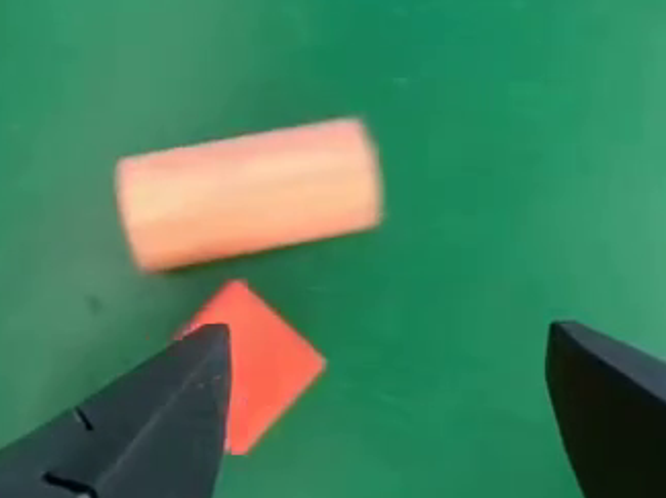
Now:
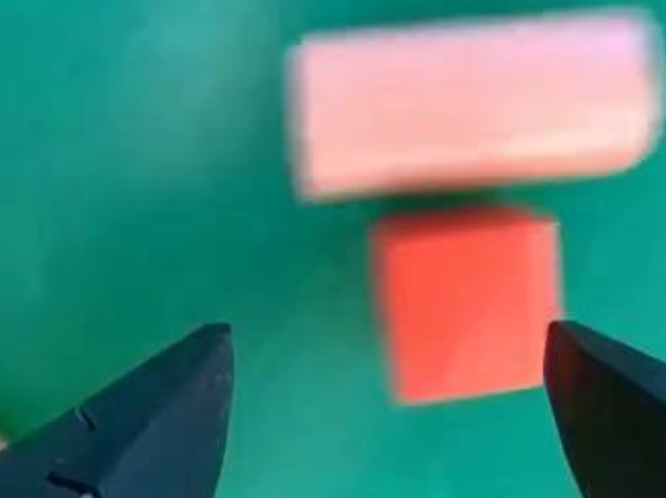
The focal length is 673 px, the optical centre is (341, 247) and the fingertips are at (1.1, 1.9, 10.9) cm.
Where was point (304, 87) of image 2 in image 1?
[127, 182]
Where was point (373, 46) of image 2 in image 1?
[172, 154]
